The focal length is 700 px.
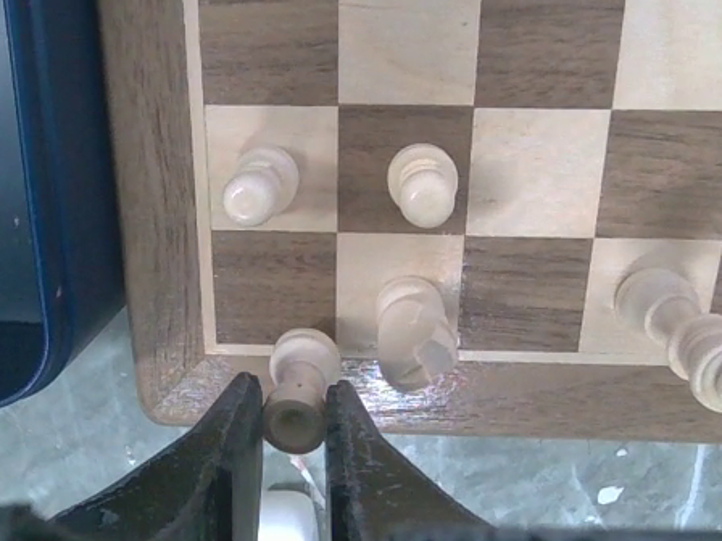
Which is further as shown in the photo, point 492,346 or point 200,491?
point 492,346

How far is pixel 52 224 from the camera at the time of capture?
13.8cm

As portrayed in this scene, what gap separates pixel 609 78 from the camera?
15.8cm

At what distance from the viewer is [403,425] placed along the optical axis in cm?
18.5

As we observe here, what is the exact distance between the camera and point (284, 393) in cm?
13.9

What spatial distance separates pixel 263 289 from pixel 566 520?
0.127 meters

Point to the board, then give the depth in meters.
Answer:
(158,160), 0.164 meters

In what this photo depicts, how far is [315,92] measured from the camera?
0.159 metres

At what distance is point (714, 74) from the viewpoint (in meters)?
0.158

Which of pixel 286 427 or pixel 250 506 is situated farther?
pixel 286 427

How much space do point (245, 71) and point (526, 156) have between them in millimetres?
67

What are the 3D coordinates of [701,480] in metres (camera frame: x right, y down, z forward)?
(0.106, 0.065, 0.217)

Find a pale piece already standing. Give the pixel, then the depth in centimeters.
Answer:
(418, 329), 14.5 centimeters

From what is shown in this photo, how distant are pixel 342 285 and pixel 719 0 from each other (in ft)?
0.338

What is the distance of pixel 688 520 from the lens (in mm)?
221

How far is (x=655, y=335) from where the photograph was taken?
0.518 feet

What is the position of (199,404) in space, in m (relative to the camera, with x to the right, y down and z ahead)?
(-0.044, 0.036, 0.183)

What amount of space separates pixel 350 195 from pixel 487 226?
33 mm

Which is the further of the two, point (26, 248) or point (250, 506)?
point (26, 248)
